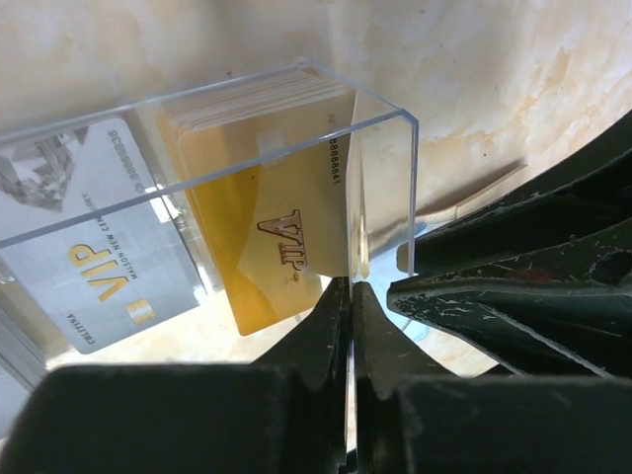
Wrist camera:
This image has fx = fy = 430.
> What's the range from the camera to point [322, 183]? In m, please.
About 0.138 m.
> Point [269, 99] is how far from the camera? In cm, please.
About 13.7 cm.
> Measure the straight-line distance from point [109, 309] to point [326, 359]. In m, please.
About 0.131 m.
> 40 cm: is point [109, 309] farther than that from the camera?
No.
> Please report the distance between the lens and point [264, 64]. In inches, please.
About 6.1 in.
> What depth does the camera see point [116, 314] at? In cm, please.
About 18.0 cm.
